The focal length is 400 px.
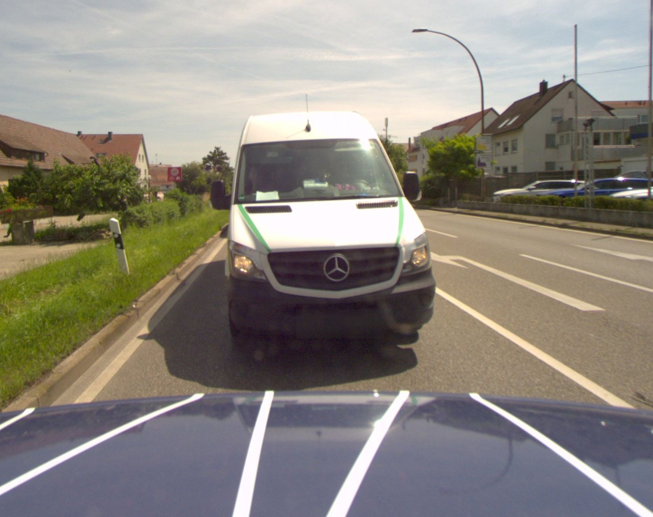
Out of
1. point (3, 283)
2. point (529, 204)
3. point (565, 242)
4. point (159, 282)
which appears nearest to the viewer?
point (159, 282)

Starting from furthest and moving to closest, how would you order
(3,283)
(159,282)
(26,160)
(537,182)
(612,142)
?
(612,142) → (26,160) → (537,182) → (3,283) → (159,282)

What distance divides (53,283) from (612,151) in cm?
4781

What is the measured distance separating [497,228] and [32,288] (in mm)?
14292

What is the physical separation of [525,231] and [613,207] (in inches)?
114

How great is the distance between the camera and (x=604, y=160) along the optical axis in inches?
1534

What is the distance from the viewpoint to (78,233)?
54.0 ft

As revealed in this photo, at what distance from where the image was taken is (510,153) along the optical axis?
45933 millimetres

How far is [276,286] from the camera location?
3.41 m

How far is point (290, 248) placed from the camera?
3.43 m

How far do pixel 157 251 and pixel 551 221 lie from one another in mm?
14031

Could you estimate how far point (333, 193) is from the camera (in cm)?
518

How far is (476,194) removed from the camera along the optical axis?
89.0ft

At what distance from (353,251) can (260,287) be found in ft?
2.69

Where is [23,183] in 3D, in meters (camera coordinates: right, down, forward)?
(-26.82, -6.33, 31.09)

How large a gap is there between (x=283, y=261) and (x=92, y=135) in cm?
7736

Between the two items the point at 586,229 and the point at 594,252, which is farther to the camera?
the point at 586,229

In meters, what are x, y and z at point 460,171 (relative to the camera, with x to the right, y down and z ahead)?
(7.72, -5.27, 24.63)

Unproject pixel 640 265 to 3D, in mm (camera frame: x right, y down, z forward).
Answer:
(5774, 28, 8593)

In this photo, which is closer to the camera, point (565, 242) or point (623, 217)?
point (565, 242)

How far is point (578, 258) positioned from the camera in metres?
9.31

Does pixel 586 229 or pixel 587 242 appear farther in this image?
pixel 586 229

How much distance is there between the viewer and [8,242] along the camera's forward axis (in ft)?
55.2
